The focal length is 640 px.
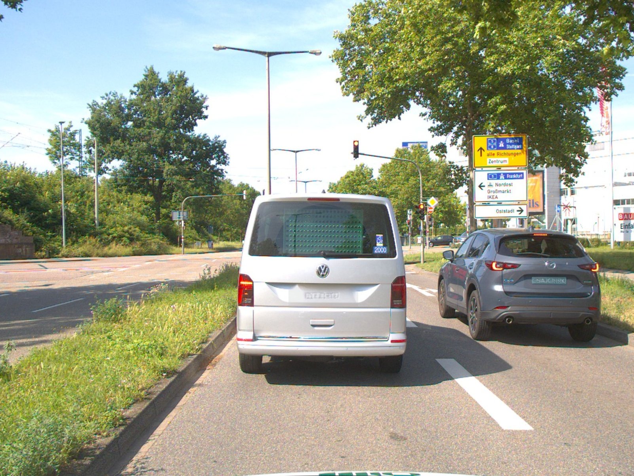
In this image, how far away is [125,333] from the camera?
7757mm

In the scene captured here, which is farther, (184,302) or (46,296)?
(46,296)

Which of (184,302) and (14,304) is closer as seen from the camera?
(184,302)

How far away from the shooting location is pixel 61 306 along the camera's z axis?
15616 millimetres

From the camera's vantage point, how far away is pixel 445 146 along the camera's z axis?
27426 mm

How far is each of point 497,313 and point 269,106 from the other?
24277 millimetres

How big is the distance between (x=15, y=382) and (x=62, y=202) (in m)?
51.1

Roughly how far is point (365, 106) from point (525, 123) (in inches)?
250

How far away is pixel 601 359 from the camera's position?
812 centimetres

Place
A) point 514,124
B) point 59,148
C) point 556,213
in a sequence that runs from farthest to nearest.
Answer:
1. point 59,148
2. point 556,213
3. point 514,124

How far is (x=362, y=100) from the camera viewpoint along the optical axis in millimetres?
24293

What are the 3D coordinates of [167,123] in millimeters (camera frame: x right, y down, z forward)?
(-17480, -12776, 75515)

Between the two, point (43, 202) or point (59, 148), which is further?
point (59, 148)

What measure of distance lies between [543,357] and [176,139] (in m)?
76.2

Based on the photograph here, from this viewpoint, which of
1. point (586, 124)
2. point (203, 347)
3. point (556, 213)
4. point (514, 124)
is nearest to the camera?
point (203, 347)

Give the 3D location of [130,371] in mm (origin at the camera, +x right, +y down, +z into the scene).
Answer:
(-1763, 1202, 6104)

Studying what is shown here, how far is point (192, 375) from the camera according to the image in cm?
676

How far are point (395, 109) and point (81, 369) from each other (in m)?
20.3

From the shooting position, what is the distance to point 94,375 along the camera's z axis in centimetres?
605

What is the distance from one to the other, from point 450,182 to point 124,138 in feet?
197

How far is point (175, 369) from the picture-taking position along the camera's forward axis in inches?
252

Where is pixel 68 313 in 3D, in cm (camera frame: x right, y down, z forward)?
(-535, 155, 1396)

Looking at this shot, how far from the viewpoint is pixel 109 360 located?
21.6 feet
